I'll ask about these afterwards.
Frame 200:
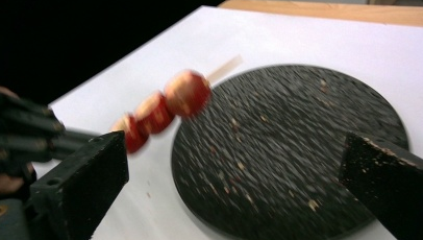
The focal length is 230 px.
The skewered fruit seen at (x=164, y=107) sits 15 cm from the camera.
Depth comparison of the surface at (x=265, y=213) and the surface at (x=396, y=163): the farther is the surface at (x=265, y=213).
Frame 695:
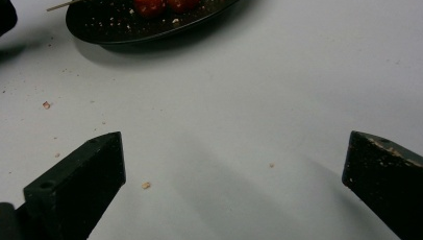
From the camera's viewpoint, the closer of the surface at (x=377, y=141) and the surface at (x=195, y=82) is the surface at (x=377, y=141).
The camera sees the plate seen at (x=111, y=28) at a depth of 21 cm.
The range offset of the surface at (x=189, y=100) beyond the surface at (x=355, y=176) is 7 cm.
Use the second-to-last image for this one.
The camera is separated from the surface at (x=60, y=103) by 45 cm.
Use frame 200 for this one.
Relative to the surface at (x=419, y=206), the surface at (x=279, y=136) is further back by 17 cm.
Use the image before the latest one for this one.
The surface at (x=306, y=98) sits 24 cm from the camera.
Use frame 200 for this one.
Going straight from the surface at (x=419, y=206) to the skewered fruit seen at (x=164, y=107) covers 13 cm.
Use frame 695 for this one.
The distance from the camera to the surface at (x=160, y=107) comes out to 16 cm.
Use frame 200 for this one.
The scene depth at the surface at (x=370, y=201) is 8 cm.
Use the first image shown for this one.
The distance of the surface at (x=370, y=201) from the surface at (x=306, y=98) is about 18 cm.
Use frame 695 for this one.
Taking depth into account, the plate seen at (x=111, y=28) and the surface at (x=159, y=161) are 15 cm apart.
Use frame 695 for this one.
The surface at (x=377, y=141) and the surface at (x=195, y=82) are 12 cm apart.
